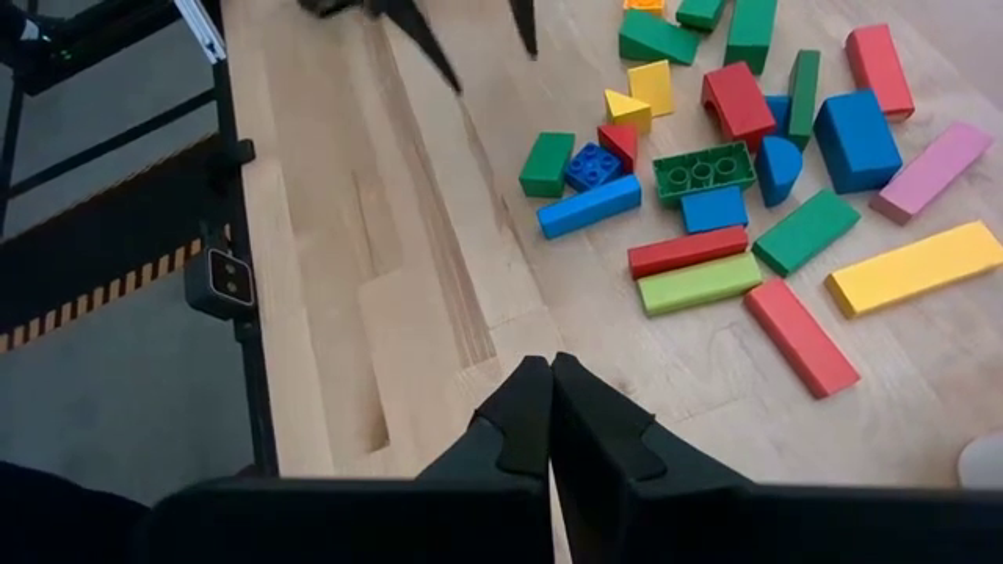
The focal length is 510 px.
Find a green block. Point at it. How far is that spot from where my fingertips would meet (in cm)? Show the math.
Where the fingertips would meet: at (553, 370), depth ≈ 10.9 cm
Green block: at (820, 221), depth ≈ 32.7 cm
Ahead = object depth − fingertip depth = 32.7 − 10.9 = 21.8 cm
Right of the fingertips ≈ 19.5 cm
Down from the fingertips ≈ -5.9 cm
Distance = √(ahead² + right² + down²) = √(21.8² + 19.5² + (-5.9)²) = 29.8 cm
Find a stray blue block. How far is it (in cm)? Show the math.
Position in the image: (862, 157)
Edges: (840, 95), (872, 189)
Size in pixels = √((872 − 840)² + (189 − 95)²) = 99 px
Physical size ≈ 6.6 cm
Depth = focal length × physical size ÷ size in pixels = 510 × 6.6 ÷ 99 = 34.0 cm
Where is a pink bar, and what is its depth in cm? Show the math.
Position in the image: (925, 179)
Edges: (916, 156), (946, 187)
Size in pixels = √((946 − 916)² + (187 − 156)²) = 43 px
Physical size ≈ 2.6 cm
Depth = focal length × physical size ÷ size in pixels = 510 × 2.6 ÷ 43 = 30.8 cm
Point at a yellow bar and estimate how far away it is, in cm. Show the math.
Position in the image: (959, 253)
Edges: (907, 247), (923, 292)
Size in pixels = √((923 − 907)² + (292 − 247)²) = 48 px
Physical size ≈ 2.9 cm
Depth = focal length × physical size ÷ size in pixels = 510 × 2.9 ÷ 48 = 30.8 cm
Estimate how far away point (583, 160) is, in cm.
38.4
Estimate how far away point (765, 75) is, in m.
0.39
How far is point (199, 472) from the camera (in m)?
1.41
